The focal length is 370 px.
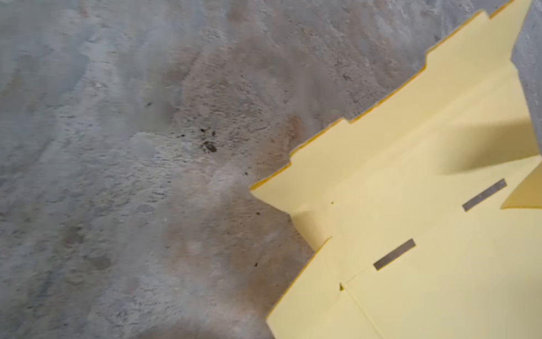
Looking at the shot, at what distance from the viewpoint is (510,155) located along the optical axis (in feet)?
0.499

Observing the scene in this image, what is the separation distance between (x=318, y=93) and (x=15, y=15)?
0.431 feet

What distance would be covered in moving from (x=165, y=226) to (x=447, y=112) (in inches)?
4.81

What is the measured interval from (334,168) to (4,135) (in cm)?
11.7

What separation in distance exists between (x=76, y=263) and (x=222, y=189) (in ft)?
0.197

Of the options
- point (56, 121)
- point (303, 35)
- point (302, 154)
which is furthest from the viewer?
point (303, 35)

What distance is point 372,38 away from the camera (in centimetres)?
22.0

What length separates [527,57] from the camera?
0.298 meters

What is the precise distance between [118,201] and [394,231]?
4.46 inches

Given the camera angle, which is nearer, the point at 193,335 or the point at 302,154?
the point at 302,154

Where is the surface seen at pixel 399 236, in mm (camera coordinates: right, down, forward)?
(56, 28, 158)

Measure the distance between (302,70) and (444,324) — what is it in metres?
0.137

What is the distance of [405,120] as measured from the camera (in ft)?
0.451

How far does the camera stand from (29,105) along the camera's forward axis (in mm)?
140

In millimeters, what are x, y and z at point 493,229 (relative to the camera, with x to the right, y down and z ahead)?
(101, 25, 160)

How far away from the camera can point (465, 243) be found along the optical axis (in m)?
0.161

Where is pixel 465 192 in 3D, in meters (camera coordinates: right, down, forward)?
(0.084, 0.010, 0.154)

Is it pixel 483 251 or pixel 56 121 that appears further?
pixel 483 251

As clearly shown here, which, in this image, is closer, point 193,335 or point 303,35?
point 193,335

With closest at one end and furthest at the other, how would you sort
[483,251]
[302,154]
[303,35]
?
[302,154] → [483,251] → [303,35]

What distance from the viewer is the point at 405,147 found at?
145mm

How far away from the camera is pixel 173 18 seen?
0.167 m

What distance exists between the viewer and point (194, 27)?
0.171m
